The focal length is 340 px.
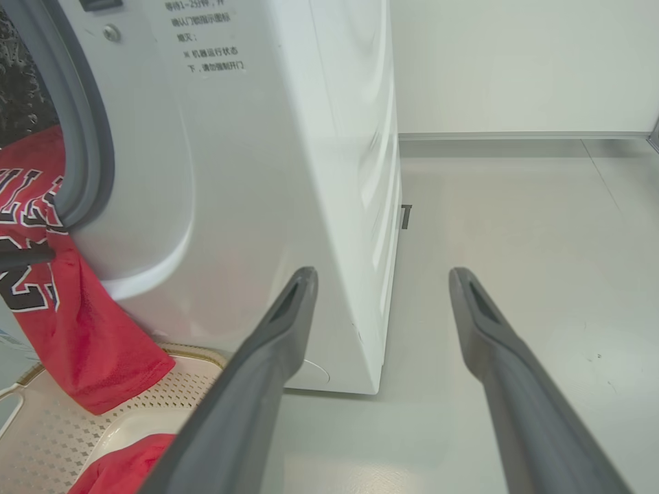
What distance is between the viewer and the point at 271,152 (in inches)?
8.10

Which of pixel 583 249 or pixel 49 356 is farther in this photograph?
pixel 583 249

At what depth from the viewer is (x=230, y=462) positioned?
56 mm

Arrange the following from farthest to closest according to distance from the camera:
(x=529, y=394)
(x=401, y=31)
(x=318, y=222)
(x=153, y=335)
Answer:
(x=401, y=31)
(x=153, y=335)
(x=318, y=222)
(x=529, y=394)

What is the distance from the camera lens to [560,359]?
0.429 m

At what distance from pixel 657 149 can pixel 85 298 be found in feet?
3.414

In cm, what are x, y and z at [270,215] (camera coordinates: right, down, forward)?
(-4.0, -2.1, 23.9)

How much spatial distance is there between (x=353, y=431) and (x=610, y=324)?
414 mm

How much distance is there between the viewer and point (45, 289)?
322 millimetres

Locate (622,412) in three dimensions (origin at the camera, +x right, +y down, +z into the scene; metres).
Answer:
(0.368, 0.209, 0.359)

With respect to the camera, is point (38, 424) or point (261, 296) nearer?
point (261, 296)

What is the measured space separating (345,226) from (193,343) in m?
0.245

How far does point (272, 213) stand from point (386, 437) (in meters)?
0.338

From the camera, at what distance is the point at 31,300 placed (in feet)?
1.056

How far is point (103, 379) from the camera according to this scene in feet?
1.174

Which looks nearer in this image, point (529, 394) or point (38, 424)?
point (529, 394)

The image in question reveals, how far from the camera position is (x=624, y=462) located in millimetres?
321

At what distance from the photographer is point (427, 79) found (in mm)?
725

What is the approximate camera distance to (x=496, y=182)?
0.760 metres

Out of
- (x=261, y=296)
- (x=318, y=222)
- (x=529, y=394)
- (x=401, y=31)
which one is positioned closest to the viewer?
(x=529, y=394)

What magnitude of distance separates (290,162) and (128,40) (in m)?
0.106

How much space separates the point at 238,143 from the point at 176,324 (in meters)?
0.247

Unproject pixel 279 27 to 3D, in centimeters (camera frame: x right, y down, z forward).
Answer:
(-2.3, -10.1, 16.5)
